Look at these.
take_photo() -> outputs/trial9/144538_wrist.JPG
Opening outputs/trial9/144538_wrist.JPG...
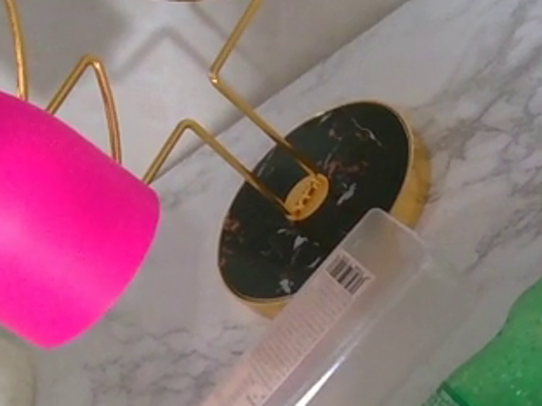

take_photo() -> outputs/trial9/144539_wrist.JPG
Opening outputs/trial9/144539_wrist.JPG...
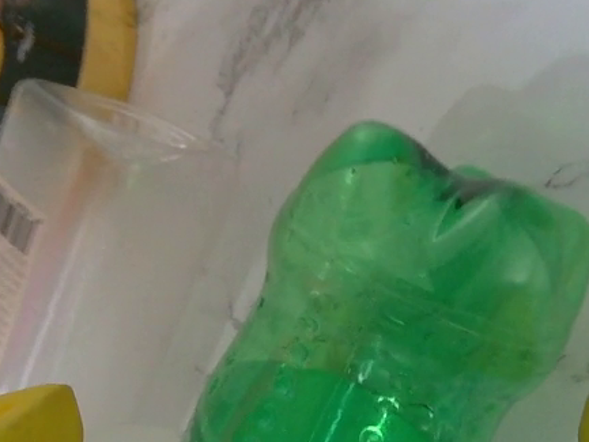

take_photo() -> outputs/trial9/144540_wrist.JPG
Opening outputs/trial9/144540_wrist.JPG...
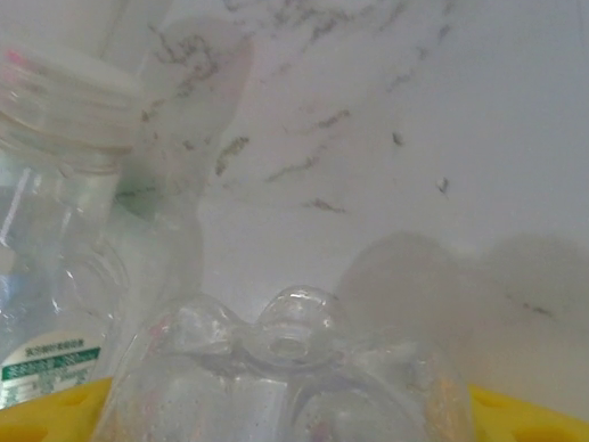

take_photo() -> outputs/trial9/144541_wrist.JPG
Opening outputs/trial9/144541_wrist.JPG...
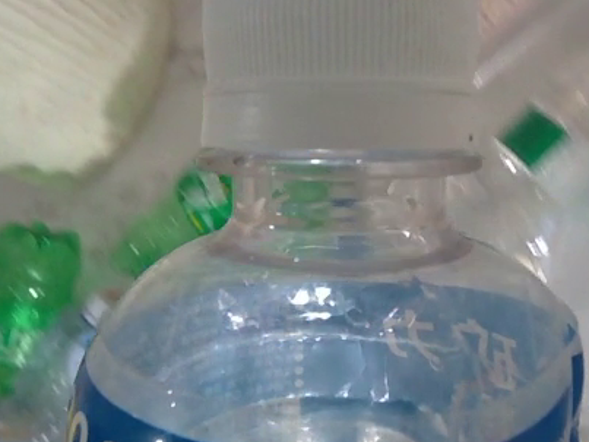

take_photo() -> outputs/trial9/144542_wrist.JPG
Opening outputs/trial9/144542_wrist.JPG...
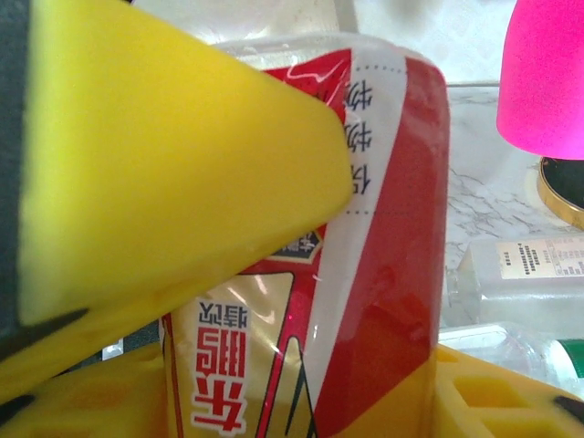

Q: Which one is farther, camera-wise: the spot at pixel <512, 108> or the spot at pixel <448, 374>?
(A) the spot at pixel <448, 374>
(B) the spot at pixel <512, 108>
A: (B)
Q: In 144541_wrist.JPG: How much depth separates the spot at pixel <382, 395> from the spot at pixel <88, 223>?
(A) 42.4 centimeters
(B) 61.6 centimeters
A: (A)
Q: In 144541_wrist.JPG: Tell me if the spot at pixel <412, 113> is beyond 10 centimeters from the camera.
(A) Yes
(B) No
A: (B)
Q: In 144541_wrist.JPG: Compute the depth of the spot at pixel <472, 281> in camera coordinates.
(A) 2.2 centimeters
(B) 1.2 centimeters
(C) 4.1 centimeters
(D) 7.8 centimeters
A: (D)
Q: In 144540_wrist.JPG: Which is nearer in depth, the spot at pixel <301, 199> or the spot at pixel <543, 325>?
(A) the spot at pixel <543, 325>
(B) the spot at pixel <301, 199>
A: (A)
